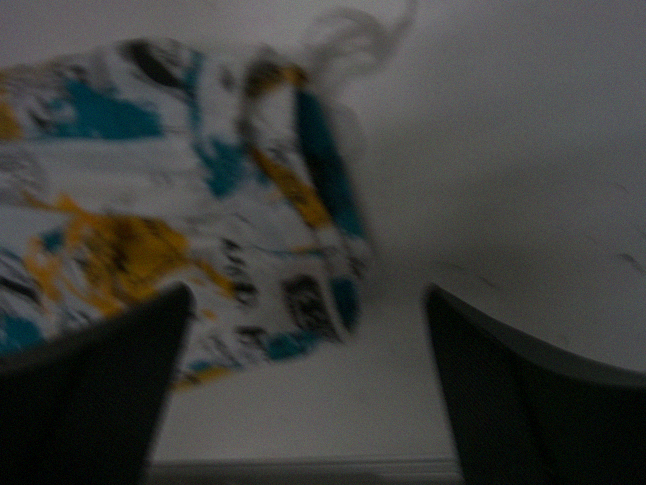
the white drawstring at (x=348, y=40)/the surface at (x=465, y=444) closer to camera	The surface at (x=465, y=444).
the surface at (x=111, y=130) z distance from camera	19.8 cm.
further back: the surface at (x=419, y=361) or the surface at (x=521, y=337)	The surface at (x=419, y=361).
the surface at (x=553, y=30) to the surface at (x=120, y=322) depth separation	7.0 cm.
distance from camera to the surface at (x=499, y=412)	8.6 cm.
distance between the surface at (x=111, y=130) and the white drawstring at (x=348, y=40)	12.7 cm.
